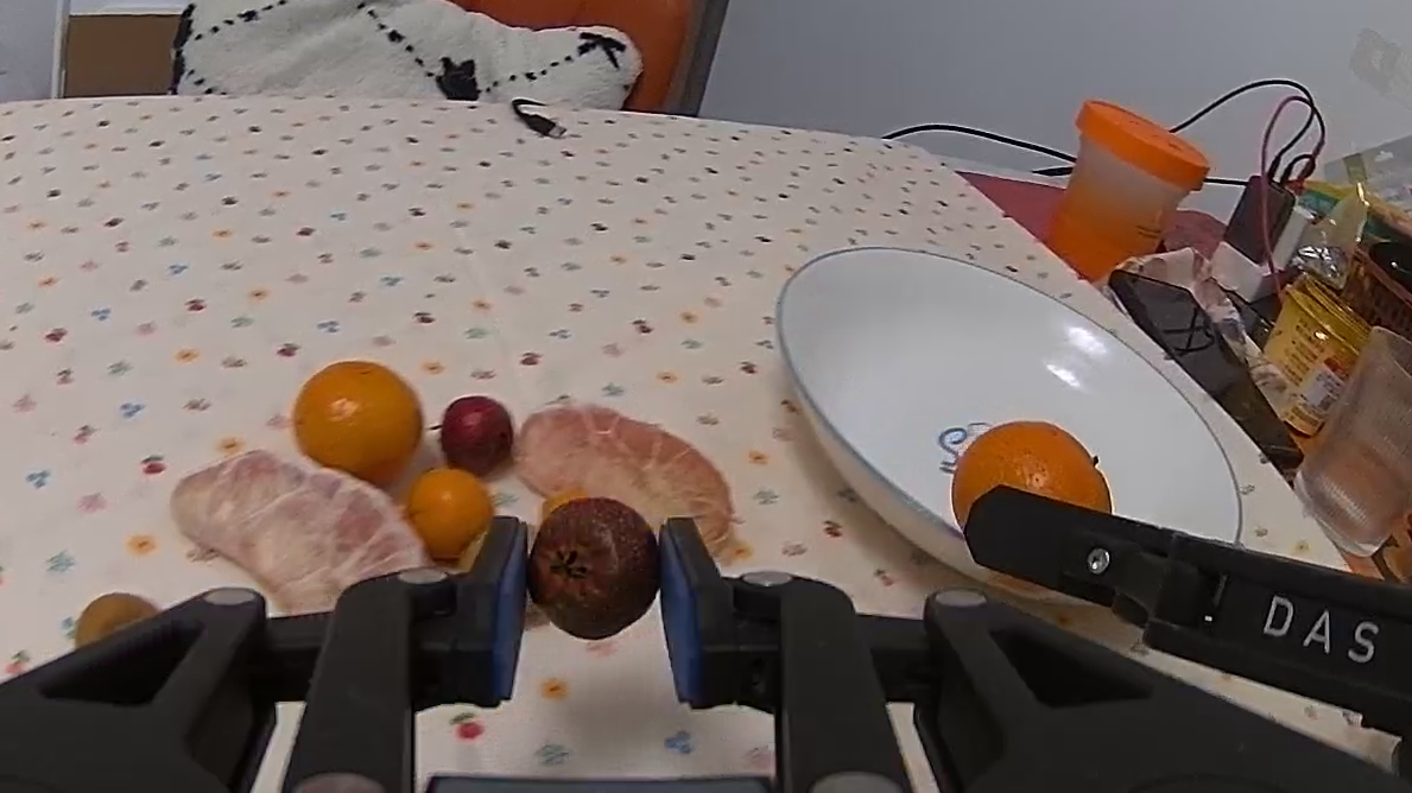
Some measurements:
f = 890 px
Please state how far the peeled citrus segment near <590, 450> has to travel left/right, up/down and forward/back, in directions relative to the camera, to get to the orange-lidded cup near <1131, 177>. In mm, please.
349 to the right, 136 up, 227 forward

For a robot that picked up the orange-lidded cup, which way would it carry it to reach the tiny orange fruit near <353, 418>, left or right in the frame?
left

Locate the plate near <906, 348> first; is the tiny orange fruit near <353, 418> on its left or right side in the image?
left

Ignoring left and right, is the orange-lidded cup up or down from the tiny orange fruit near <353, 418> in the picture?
up

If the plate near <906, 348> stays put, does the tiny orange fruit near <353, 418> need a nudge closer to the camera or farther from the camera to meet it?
farther

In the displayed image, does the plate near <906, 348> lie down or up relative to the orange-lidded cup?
down

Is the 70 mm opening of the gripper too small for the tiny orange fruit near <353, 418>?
no

